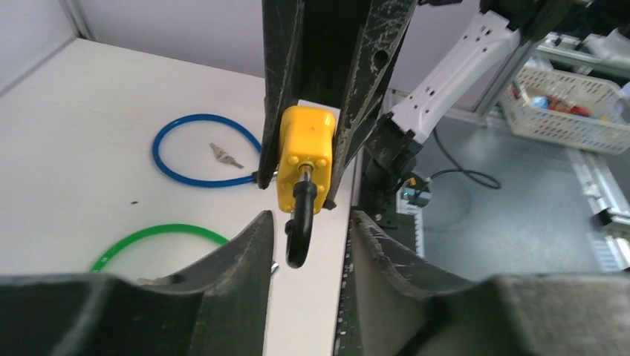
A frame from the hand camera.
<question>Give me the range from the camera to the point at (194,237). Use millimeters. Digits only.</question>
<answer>496</answer>
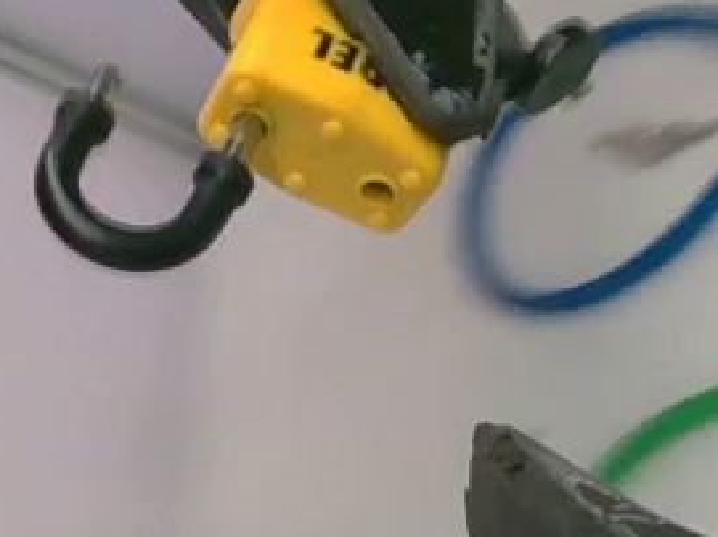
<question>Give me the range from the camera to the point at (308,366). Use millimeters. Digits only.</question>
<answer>819</answer>
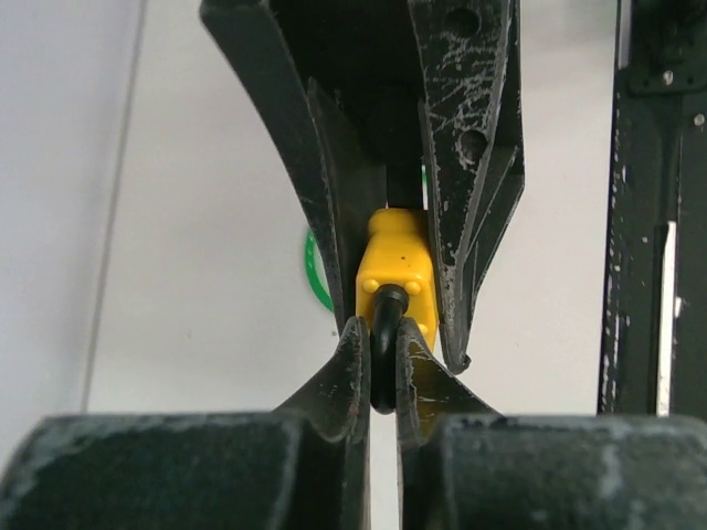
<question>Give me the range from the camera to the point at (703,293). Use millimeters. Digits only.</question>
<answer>421</answer>
